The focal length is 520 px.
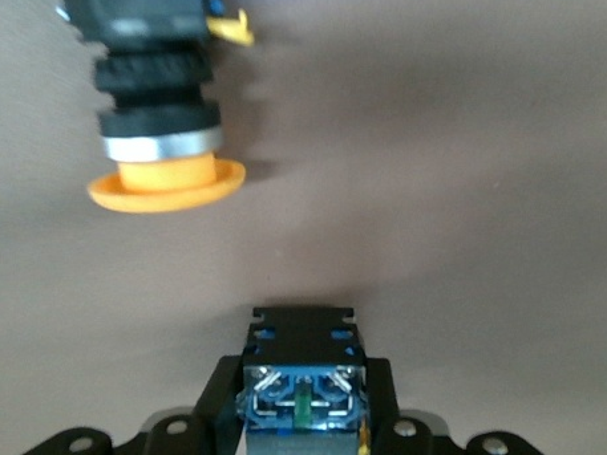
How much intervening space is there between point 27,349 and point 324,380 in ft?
0.341

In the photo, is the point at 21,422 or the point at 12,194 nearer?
the point at 12,194

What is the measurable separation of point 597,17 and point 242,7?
9.9 cm

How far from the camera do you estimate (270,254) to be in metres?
0.165

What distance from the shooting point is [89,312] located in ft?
0.567

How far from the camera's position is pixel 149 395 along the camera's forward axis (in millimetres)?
186

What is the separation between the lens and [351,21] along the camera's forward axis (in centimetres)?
13.7

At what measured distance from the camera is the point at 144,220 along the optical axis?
161 millimetres

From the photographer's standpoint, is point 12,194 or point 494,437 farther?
point 12,194

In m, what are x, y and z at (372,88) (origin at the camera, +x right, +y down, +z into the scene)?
(0.020, -0.040, 0.144)

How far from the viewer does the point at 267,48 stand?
14.0 cm

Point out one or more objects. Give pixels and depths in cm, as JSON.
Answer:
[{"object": "yellow-orange cap", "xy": [168, 187], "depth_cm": 12.6}]

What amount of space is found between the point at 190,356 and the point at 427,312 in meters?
0.082

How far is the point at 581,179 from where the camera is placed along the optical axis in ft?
0.509

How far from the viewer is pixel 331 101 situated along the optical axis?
0.146 m

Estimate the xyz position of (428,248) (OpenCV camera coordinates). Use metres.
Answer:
(0.040, 0.007, 0.164)
